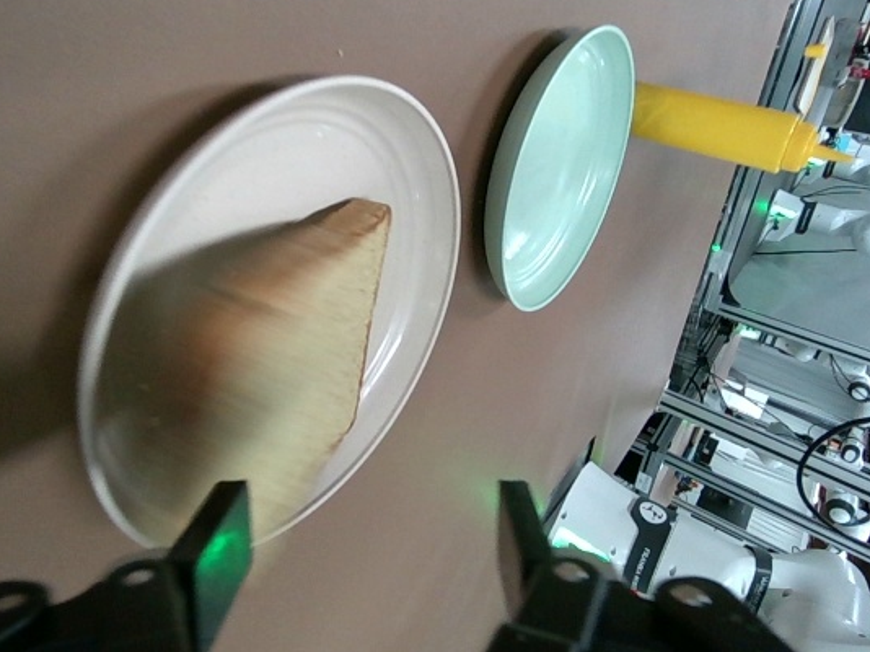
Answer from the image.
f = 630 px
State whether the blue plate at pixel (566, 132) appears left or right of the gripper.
right
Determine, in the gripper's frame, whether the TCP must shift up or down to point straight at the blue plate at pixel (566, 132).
up
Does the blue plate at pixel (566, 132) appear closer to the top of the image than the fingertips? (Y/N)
Y
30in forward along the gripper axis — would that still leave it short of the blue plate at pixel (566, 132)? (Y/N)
N
